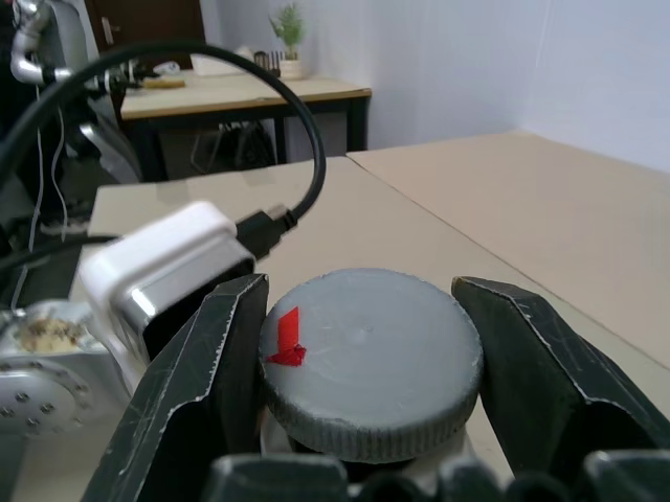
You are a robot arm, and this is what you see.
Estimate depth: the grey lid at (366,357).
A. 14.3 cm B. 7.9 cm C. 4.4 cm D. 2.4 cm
B
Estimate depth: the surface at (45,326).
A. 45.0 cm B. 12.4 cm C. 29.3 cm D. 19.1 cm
D
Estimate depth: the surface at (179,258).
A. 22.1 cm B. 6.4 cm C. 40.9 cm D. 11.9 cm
D
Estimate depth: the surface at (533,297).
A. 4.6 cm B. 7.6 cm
B
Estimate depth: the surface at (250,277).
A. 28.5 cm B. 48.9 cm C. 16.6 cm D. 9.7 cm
D
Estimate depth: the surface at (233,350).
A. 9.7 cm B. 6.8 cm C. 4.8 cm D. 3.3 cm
B
